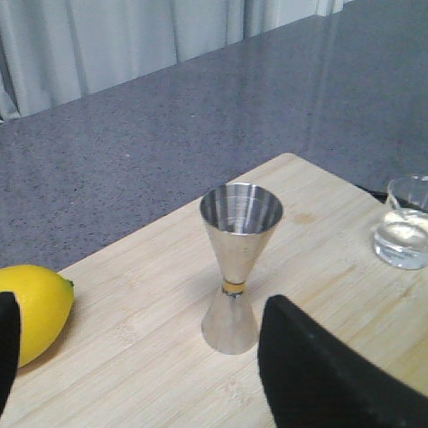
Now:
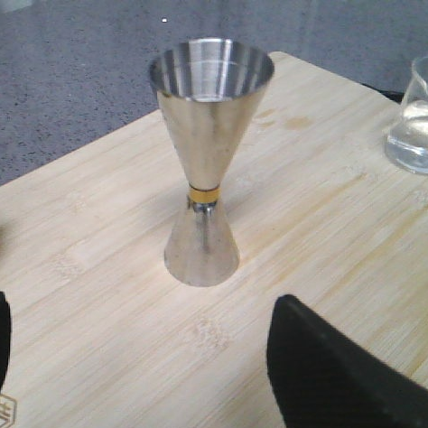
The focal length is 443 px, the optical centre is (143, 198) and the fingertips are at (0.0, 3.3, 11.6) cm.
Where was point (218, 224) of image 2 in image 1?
[244, 307]
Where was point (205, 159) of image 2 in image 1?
[236, 265]
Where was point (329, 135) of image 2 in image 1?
[328, 231]
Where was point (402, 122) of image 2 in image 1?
[384, 225]
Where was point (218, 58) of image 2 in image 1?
[247, 195]
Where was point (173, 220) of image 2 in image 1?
[208, 299]
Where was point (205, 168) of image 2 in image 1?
[236, 270]
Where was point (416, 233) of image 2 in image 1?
[393, 317]
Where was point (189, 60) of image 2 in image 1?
[226, 195]
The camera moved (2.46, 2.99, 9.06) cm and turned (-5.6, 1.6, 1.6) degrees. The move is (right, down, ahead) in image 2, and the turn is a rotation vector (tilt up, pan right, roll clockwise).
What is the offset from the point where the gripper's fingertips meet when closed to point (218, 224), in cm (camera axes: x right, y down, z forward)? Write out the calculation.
In image 1: (244, 307)
Lens distortion: small
With the camera's turn undone = (244, 307) rotated by (5.6, -1.6, -1.6) degrees = (232, 259)
Shift in y = 259 - 224 = 35 px
Pixels from centre = 259 - 198 = 61 px
Depth = (focal length × move down - pixels from centre × move ahead) / shift = (443 × 2.99 - 61 × 9.06) / 35 = (1324.57 - 552.66) / 35 = 771.91 / 35 = 22.1 cm
Right of the camera = (x - centre x) × depth / focal length = (218 - 143) × 22.1 / 443 = 3.7 cm
Down from the camera = (y - centre y) × depth / focal length = (224 - 198) × 22.1 / 443 = 1.3 cm
Offset = (right, down, depth) - fingertips = (3.7, 1.3, 22.1) - (0.0, 3.3, 11.6) = (3.7, -2.0, 10.5) cm
Between the fingers? no
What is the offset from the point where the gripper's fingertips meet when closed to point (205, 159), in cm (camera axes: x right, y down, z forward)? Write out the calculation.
In image 1: (236, 265)
Lens distortion: small
With the camera's turn undone = (236, 265) rotated by (5.6, -1.6, -1.6) degrees = (224, 219)
Shift in y = 219 - 159 = 60 px
Pixels from centre = 219 - 198 = 21 px
Depth = (focal length × move down - pixels from centre × move ahead) / shift = (443 × 2.99 - 21 × 9.06) / 60 = (1324.57 - 190.26) / 60 = 1134.31 / 60 = 18.9 cm
Right of the camera = (x - centre x) × depth / focal length = (205 - 143) × 18.9 / 443 = 2.6 cm
Down from the camera = (y - centre y) × depth / focal length = (159 - 198) × 18.9 / 443 = -1.7 cm
Offset = (right, down, depth) - fingertips = (2.6, -1.7, 18.9) - (0.0, 3.3, 11.6) = (2.6, -5.0, 7.3) cm
Between the fingers? no
